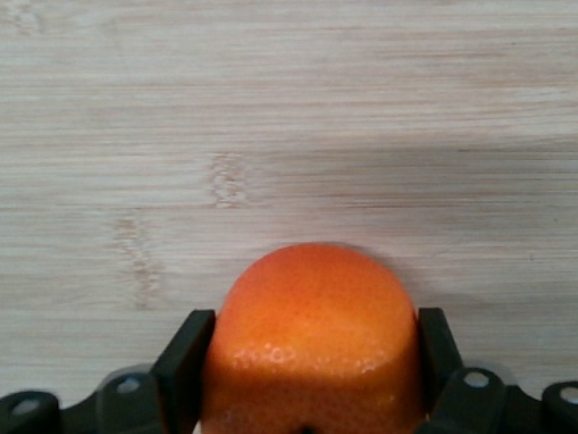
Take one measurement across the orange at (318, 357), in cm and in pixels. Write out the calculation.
True size ≈ 5.6 cm
Edge pixels: (206, 357), (418, 357)
Size in the image = 418 - 206 = 212 px
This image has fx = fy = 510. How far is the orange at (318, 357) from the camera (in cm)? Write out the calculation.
Depth = focal length * true size / size in the image = 510 * 5.6 / 212 = 13.5 cm
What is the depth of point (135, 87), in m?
0.160
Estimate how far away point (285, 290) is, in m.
0.138
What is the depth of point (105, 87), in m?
0.160
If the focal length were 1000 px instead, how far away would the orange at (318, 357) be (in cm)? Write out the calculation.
Depth = focal length * true size / size in the image = 1000 * 5.6 / 212 = 26.4 cm
